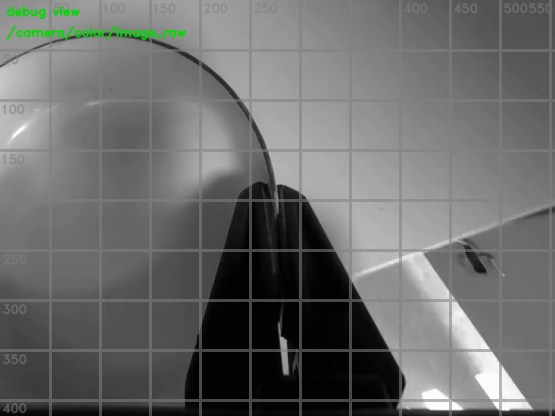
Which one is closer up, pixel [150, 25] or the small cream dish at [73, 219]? The small cream dish at [73, 219] is closer.
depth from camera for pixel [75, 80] 148mm or so.
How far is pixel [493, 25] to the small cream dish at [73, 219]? Best guess: 193mm.
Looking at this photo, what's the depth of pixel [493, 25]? Estimated at 164mm.
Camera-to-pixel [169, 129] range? It's about 150mm away.
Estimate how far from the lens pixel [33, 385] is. About 131mm.
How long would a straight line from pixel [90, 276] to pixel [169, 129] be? Around 69mm, point to point.
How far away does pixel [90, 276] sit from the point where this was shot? Its depth is about 151mm.
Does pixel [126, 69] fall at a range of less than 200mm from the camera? Yes
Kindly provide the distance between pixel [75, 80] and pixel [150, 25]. Somewhere around 55mm.
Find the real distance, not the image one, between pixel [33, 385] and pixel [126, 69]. approx 124mm
